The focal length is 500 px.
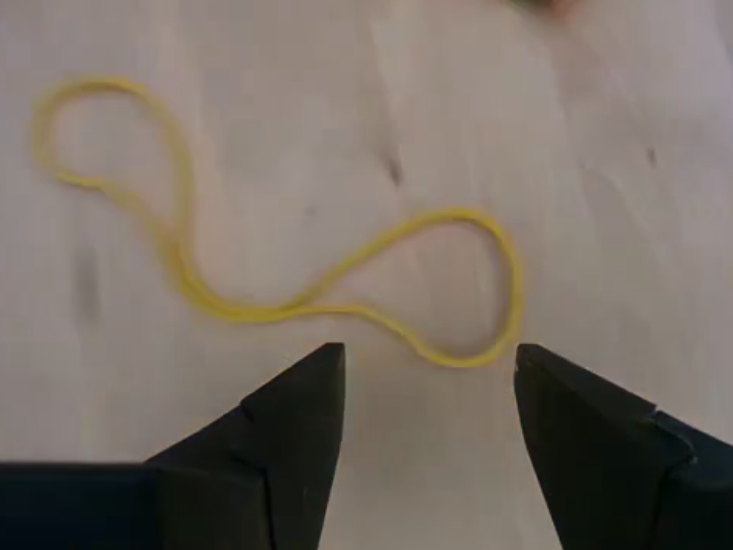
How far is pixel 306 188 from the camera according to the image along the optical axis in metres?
0.138

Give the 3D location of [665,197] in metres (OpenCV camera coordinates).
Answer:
(0.082, -0.021, 0.134)

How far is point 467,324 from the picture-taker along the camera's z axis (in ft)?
0.439

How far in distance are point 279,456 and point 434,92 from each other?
4.33 inches

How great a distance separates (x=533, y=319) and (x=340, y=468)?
6.5 centimetres

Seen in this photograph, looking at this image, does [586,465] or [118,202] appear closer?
[586,465]

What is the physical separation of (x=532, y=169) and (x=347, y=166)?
0.051 m

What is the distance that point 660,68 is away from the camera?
137 mm

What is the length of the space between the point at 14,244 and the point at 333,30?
4.18 inches

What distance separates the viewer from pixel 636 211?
13.4 cm

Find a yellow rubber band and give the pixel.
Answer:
(262,313)

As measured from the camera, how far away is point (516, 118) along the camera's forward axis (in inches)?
5.41

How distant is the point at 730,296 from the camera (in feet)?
0.433

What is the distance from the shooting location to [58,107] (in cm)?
14.2

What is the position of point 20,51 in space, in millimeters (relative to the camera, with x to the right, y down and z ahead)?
(-97, -63, 144)

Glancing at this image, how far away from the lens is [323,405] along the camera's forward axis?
8.2cm

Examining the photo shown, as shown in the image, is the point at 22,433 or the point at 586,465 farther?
the point at 22,433
